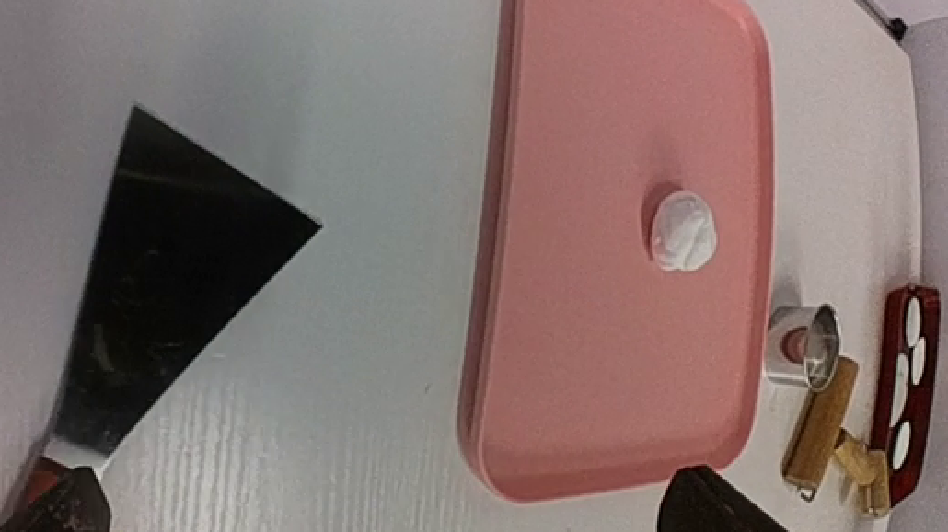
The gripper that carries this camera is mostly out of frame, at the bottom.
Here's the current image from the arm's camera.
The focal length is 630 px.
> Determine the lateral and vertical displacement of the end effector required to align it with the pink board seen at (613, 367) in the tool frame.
111 mm to the right and 122 mm down
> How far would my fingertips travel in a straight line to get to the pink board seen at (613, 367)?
238 mm
